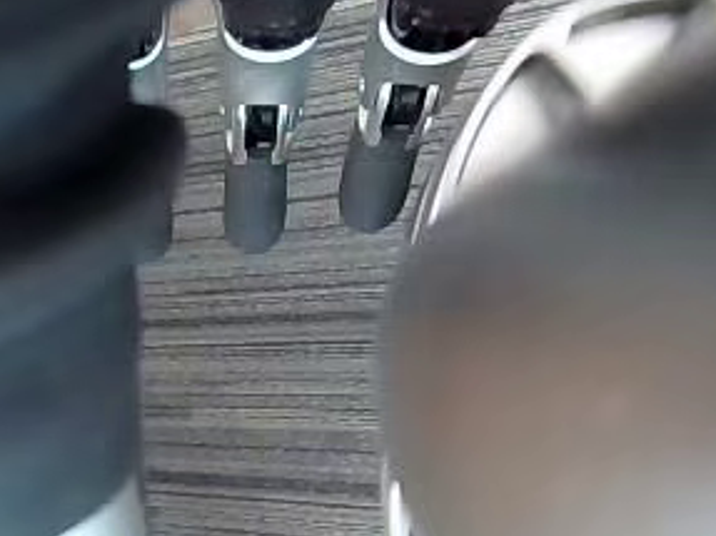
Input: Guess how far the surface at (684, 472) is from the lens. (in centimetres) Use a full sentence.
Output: Seen from the camera, the surface at (684, 472) lies at a depth of 8.2 cm.
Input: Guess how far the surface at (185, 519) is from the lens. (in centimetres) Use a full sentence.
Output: Seen from the camera, the surface at (185, 519) lies at a depth of 65.9 cm.
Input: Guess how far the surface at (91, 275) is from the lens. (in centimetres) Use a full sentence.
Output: Seen from the camera, the surface at (91, 275) lies at a depth of 5.4 cm.
